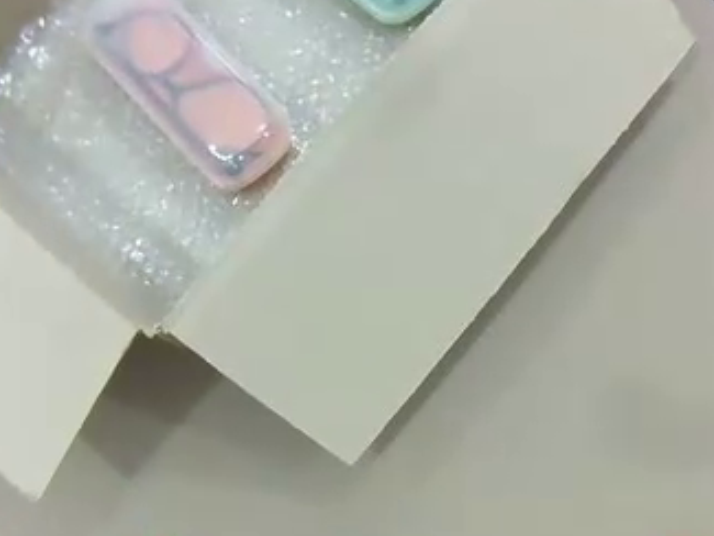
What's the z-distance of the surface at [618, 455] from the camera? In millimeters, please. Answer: Maybe 443 mm.
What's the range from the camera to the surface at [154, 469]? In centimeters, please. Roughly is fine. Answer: Depth: 46 cm.
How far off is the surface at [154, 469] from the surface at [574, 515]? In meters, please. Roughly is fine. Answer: Close to 0.25 m.
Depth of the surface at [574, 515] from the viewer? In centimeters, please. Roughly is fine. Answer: 44 cm or so.
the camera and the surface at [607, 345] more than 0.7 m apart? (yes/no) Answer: no
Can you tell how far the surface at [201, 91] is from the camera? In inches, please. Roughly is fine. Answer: Depth: 20 in.
